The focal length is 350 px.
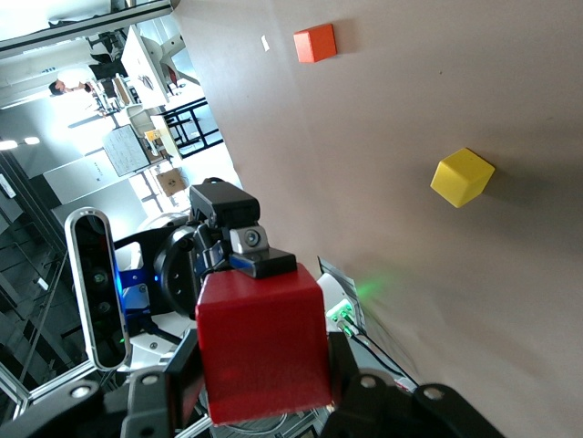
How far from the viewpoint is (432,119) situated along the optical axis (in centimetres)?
49.9

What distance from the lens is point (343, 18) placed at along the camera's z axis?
561 millimetres

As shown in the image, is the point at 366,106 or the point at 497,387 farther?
the point at 497,387

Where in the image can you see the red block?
(263,345)

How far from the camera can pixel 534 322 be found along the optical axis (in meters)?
0.51

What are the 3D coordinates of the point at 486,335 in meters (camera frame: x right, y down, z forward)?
(0.336, 0.200, 0.609)

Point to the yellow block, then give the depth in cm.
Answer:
(464, 177), 43.8 cm

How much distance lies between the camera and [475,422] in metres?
0.09

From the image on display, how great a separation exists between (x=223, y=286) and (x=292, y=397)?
0.168 feet

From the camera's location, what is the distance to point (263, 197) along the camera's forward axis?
1.41 meters

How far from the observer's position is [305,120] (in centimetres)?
82.3

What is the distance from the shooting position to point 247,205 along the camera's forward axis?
171 millimetres

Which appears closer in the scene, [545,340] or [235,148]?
[545,340]

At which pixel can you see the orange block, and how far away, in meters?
(313, 42), 0.591 meters

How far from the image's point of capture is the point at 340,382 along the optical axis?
4.70 inches

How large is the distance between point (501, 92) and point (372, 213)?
1.278 feet

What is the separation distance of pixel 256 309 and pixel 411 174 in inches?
20.36

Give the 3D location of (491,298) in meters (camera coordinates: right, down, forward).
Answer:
(0.316, 0.125, 0.559)

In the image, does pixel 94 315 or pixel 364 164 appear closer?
pixel 94 315

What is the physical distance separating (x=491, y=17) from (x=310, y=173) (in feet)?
1.96
